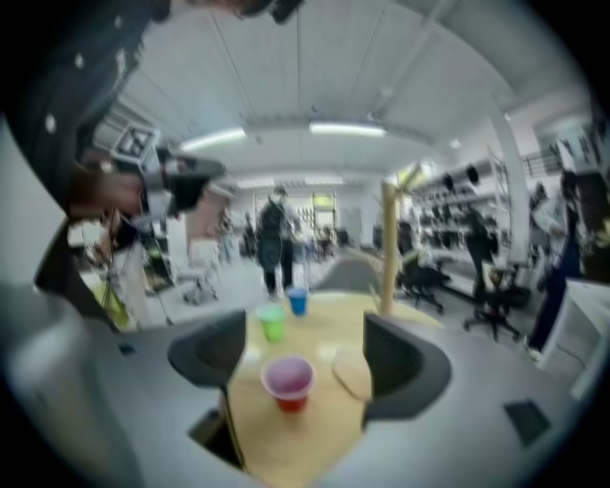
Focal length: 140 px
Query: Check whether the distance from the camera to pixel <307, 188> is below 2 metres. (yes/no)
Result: No
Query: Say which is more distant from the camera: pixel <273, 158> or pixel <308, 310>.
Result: pixel <273, 158>
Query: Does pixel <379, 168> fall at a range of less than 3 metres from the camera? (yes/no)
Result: No
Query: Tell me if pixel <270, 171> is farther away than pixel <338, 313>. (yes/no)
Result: Yes
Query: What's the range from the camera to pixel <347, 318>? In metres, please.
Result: Roughly 0.4 metres from the viewpoint.
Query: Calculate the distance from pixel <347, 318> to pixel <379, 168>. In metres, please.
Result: Straight line: 4.8 metres.
